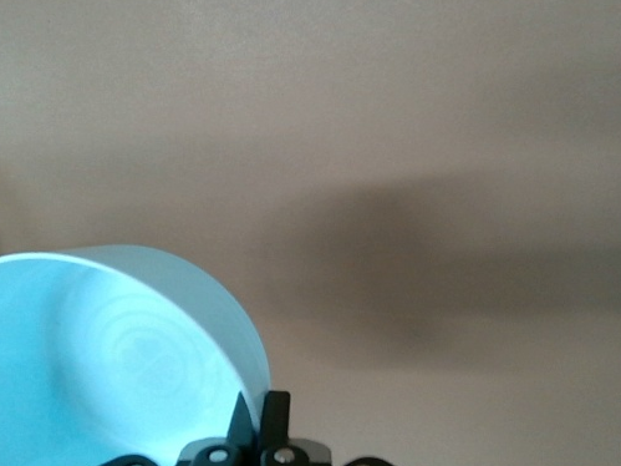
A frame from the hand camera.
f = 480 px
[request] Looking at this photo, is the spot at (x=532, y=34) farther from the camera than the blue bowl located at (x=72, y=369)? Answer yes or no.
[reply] yes
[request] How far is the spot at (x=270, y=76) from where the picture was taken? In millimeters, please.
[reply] about 271 millimeters
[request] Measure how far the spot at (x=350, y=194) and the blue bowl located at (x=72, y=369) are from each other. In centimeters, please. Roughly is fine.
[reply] about 17 centimeters
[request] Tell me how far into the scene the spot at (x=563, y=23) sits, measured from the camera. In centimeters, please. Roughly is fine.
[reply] about 22 centimeters
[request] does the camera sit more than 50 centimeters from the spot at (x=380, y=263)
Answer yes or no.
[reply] no
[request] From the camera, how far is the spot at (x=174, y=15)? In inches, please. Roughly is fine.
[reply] about 11 inches
